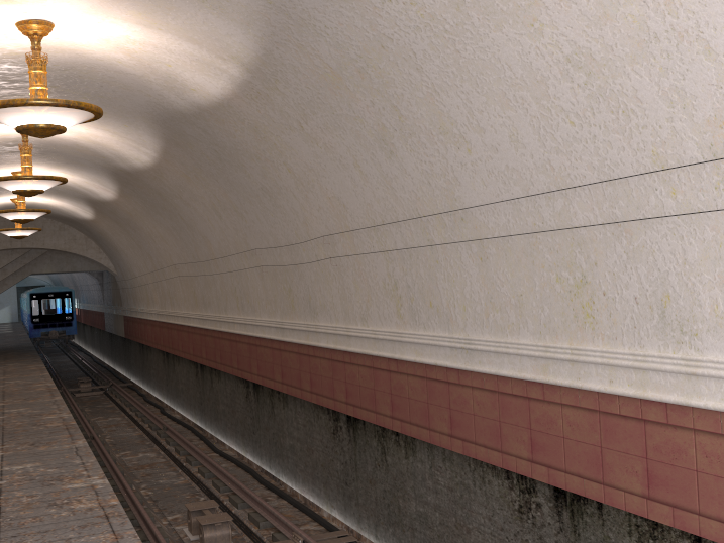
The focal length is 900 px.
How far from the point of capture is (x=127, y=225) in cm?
1934

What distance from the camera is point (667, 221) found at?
4.51 meters

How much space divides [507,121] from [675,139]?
4.31 ft

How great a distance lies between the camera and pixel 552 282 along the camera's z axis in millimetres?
5610

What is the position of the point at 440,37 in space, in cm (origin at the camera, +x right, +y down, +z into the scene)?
(47, -139, 531)

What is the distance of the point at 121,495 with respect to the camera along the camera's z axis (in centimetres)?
1182

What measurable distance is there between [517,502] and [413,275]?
208 centimetres

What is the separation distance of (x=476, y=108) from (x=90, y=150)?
31.1 feet

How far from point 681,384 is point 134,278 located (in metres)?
20.3

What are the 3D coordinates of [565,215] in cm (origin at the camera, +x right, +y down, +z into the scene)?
(121, -33, 529)

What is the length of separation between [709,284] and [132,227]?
1614cm

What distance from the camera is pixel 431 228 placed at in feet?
22.8

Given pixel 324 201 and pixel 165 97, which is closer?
pixel 324 201

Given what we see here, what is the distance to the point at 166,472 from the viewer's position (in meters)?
14.0

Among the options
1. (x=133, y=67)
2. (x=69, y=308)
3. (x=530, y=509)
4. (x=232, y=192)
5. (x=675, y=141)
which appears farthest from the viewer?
(x=69, y=308)

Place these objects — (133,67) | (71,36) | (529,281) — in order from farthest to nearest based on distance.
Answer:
1. (133,67)
2. (71,36)
3. (529,281)

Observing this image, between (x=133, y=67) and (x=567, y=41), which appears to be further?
(x=133, y=67)

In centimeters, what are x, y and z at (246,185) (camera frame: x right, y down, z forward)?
(-134, -101, 1053)

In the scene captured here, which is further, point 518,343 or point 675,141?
point 518,343

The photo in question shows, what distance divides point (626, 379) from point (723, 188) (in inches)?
54.3

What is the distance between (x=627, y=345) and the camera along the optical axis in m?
5.01

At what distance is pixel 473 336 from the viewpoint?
22.0 ft

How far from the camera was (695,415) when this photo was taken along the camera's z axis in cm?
455
